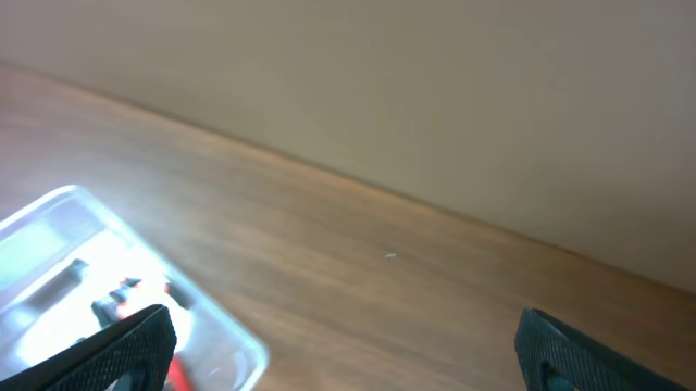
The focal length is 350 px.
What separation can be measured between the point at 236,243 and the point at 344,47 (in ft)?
0.99

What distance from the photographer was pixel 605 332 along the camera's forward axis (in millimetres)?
509

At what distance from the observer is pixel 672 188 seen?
40.0cm

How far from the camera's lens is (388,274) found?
20.03 inches

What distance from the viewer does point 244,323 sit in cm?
44.7

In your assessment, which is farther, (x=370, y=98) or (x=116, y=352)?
(x=370, y=98)

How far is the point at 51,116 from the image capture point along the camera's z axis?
56.5 cm

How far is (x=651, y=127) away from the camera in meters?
0.35

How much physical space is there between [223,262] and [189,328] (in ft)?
0.30

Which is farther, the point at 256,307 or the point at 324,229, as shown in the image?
the point at 324,229

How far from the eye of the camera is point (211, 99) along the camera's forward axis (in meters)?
0.53

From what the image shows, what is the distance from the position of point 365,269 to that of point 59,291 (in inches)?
15.46

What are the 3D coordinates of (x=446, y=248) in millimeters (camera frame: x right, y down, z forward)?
(157, 83, 544)

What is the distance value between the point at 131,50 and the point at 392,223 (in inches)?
17.73

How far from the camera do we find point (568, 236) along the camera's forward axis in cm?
53.6

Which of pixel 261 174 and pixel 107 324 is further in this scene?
pixel 261 174

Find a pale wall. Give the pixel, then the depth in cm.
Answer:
(436,98), 39.8 cm

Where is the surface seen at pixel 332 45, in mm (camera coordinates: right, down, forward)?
(-14, -162, 382)

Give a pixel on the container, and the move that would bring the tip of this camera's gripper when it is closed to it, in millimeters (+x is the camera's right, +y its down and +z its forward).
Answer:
(196, 288), offset (-194, 89, 366)
